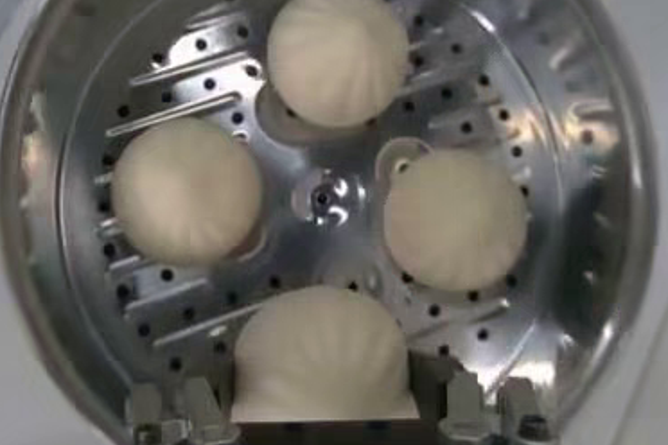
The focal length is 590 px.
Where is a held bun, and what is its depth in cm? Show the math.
Position in the image: (322, 356)
Edges: (236, 355), (406, 351)
Apparent span = sqrt((406 - 236)**2 + (355 - 351)**2) = 170 px
True span ~ 6.9 cm
Depth = focal length * true span / apparent span = 590 * 6.9 / 170 = 23.9 cm
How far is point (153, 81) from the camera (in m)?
0.32
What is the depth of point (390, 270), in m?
0.33
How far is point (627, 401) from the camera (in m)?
0.50
